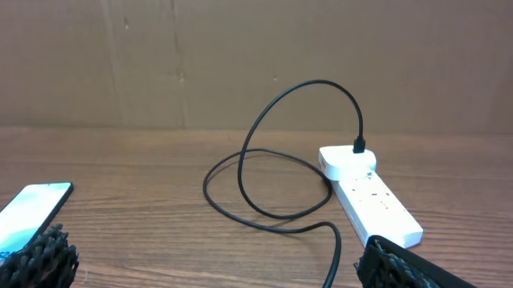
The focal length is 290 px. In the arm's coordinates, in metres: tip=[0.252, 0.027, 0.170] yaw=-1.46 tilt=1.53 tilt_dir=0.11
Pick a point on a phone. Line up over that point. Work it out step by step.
Phone: at (23, 219)
Spot straight below the gripper: below the picture
Offset right in the picture ≈ -0.268 m
Offset up in the picture ≈ 0.222 m
Picture right, in the arm's axes = (cos(yaw), sin(yaw)) = (cos(-1.46), sin(-1.46)) = (0.111, -0.994)
Picture up, in the arm's axes = (-sin(yaw), cos(yaw)) = (0.994, 0.111)
Move = offset right * picture right + offset up * picture up = -0.268 * (0.111, -0.994) + 0.222 * (0.994, 0.111) = (0.191, 0.291) m
Target = tip + move = (0.252, 0.027) + (0.191, 0.291) = (0.443, 0.318) m
Length of the move = sqrt(0.191^2 + 0.291^2) = 0.348 m
Lined up before moving (within 0.02 m)? 0.348 >= 0.02, so no
